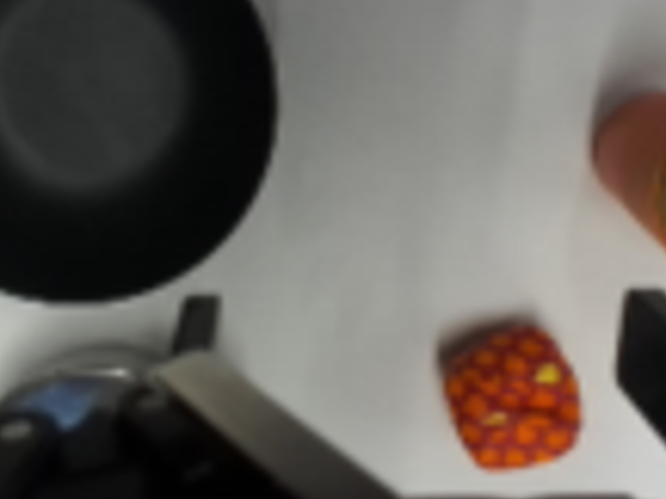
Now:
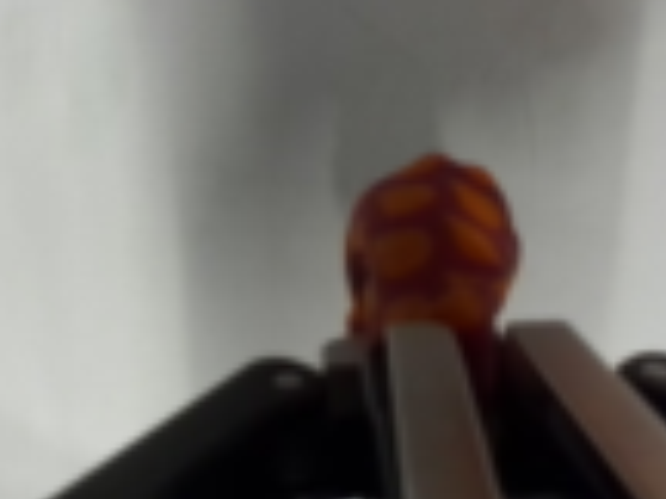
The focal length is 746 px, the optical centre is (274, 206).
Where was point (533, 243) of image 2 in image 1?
[581, 410]
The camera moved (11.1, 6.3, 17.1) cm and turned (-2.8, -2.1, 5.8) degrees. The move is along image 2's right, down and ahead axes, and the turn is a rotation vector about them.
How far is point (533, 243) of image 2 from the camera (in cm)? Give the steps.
Same point in image 1: (581, 410)
Lens distortion: small
Without the rotation = (581, 410) rotated by (2.8, 2.1, -5.8) degrees = (627, 341)
Parallax in y = 341 - 243 = 98 px
Pixels from centre = 341 - 206 = 135 px
Depth = (focal length * move down - pixels from centre * move ahead) / parallax = (746 * 6.3 - 135 * 17.1) / 98 = (4699.8 - 2308.5) / 98 = 2391.3 / 98 = 24.4 cm
